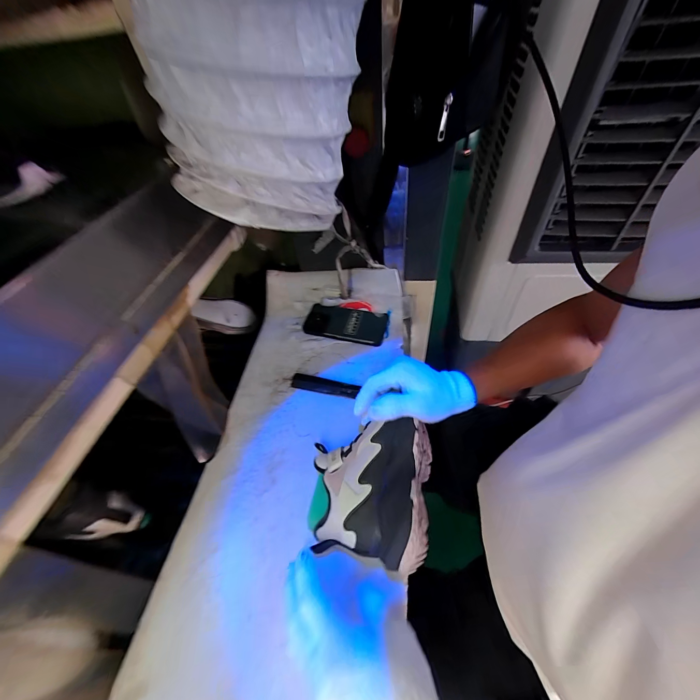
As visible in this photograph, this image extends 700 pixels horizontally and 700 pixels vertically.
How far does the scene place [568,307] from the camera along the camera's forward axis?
1.402ft

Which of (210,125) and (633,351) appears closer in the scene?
(633,351)

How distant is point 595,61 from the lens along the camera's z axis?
413 mm

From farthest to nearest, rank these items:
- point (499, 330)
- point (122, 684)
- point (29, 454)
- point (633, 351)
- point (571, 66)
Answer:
point (499, 330) → point (571, 66) → point (122, 684) → point (29, 454) → point (633, 351)

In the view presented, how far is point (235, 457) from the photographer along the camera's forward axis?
454 millimetres

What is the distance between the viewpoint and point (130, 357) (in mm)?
321

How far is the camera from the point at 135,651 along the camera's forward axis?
329 mm

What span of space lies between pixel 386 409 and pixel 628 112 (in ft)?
1.929

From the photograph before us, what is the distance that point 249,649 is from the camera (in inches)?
12.46

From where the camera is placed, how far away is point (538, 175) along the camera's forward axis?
1.734ft

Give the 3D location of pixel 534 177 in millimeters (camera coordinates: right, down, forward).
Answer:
(330, -309, 532)

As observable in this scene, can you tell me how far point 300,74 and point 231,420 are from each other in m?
0.456

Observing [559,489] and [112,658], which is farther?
[112,658]

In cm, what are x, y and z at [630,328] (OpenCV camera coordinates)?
(21.0, -1.6, 22.2)

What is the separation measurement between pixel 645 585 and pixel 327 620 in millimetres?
233

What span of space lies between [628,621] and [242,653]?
1.152 feet

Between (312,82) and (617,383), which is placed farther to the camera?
(312,82)

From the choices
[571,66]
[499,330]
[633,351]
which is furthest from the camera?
[499,330]

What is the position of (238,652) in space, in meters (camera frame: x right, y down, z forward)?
(-0.118, 0.322, 0.316)

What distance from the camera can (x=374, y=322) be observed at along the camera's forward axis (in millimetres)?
596

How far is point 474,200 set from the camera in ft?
2.618

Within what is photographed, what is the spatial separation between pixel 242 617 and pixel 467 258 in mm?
843

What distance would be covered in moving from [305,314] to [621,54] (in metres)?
0.616
